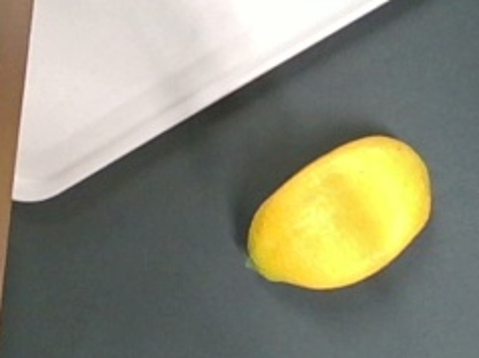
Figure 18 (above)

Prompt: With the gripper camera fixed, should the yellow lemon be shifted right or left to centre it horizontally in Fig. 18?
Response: left

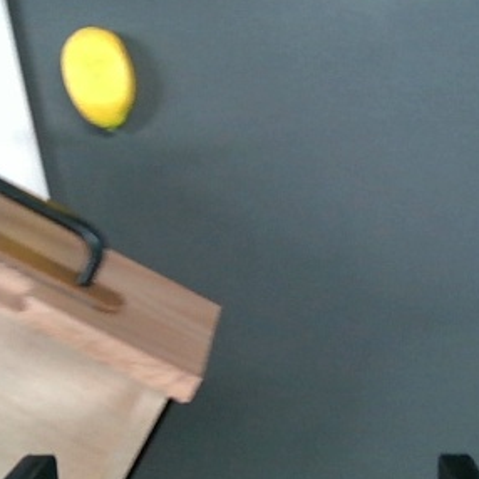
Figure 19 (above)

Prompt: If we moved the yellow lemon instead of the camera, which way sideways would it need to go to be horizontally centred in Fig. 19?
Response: right

